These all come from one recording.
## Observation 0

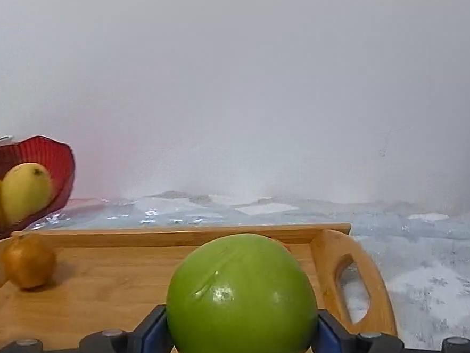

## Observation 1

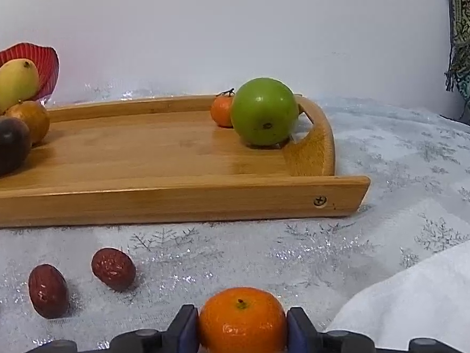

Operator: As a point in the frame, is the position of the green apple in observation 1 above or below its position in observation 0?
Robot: above
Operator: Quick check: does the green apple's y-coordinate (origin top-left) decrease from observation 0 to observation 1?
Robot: yes
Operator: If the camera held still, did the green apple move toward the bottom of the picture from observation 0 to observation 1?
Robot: no
